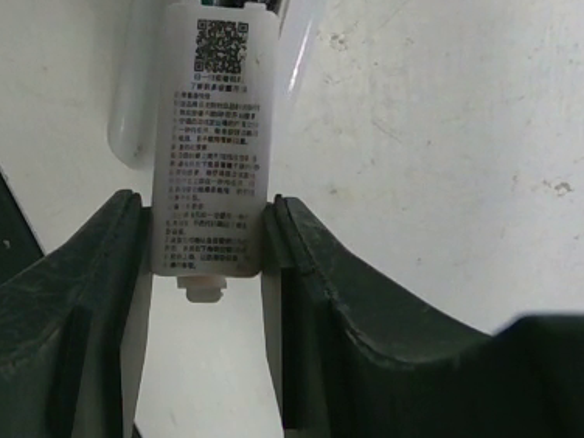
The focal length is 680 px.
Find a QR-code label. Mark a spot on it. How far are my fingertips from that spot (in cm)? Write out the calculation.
Where the fingertips would meet: pixel (205, 203), depth ~ 14.9 cm
QR-code label: pixel (221, 34), depth ~ 13.6 cm
Forward = object depth - fingertip depth = 13.6 - 14.9 = -1.3 cm
Right of the fingertips ~ 0.4 cm
Down from the fingertips ~ -3.5 cm
Distance = sqrt(forward**2 + right**2 + down**2) = sqrt((-1.3)**2 + 0.4**2 + (-3.5)**2) = 3.8 cm
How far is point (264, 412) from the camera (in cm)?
28.6
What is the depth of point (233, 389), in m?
0.274
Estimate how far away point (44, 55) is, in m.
0.183
